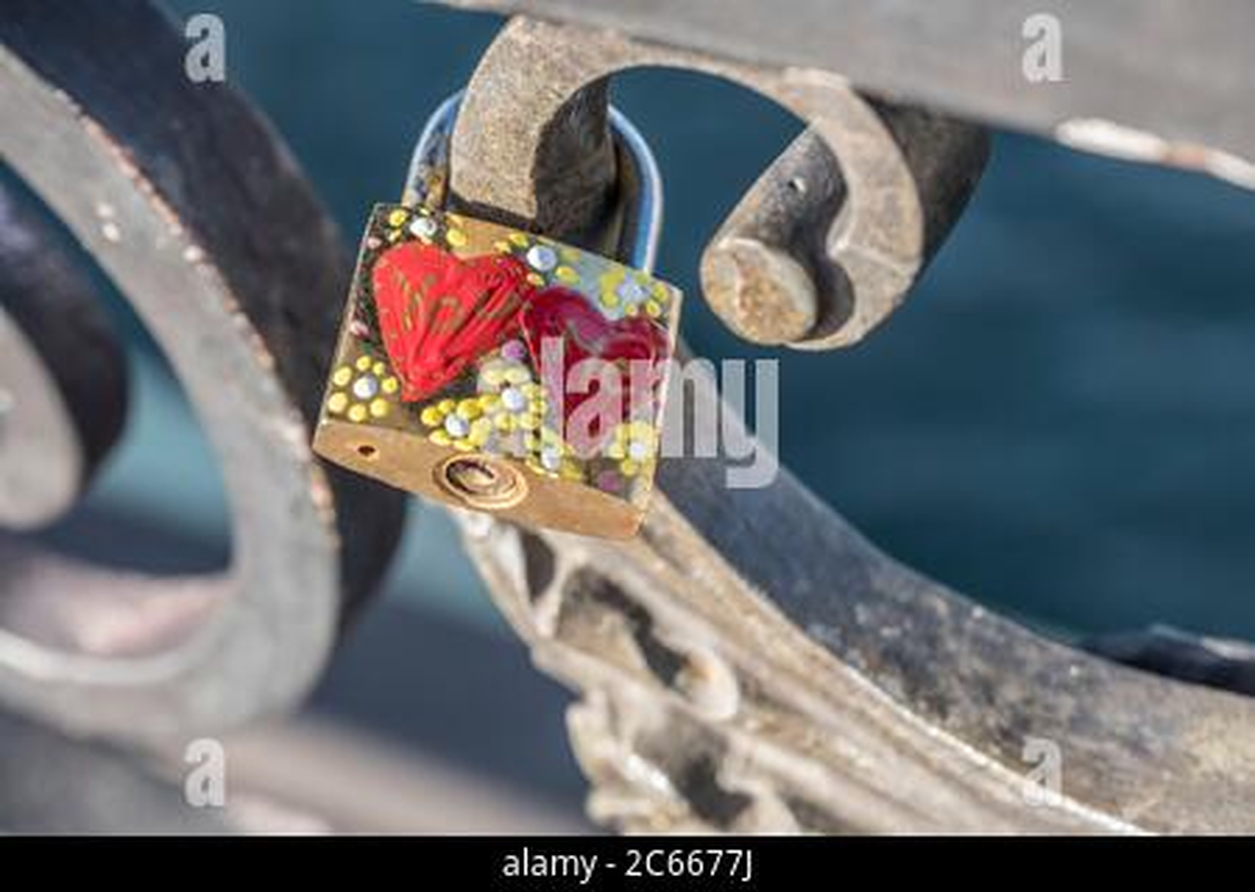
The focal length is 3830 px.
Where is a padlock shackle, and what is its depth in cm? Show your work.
Pixel: (628, 179)
Edge pixels: (414, 149), (662, 204)
Size in the image = sqrt((662 - 414)^2 + (204 - 149)^2) = 254 px
Actual size: about 3.3 cm
Distance from the camera = focal length * actual size / size in the image = 3830 * 3.3 / 254 = 49.8 cm
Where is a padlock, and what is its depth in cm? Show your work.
Pixel: (506, 355)
Edge pixels: (377, 210), (640, 522)
Size in the image = sqrt((640 - 377)^2 + (522 - 210)^2) = 408 px
Actual size: about 5.1 cm
Distance from the camera = focal length * actual size / size in the image = 3830 * 5.1 / 408 = 47.9 cm
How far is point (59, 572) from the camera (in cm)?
65.9
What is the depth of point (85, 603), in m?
0.65
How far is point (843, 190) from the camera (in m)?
0.45
